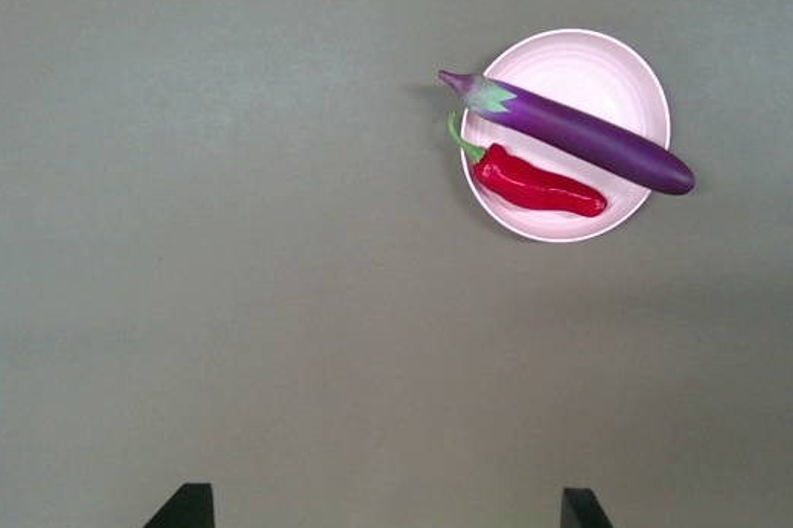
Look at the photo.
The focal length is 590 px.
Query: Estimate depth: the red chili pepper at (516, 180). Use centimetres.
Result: The red chili pepper at (516, 180) sits about 56.1 centimetres away.
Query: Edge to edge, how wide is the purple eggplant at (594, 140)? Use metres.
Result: Just about 0.037 metres.
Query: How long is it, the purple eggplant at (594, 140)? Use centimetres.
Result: About 25.3 centimetres.
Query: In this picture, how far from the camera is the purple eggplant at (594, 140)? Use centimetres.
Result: The camera is 53.0 centimetres from the purple eggplant at (594, 140).
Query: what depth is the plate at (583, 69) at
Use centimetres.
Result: 55.6 centimetres, roughly.
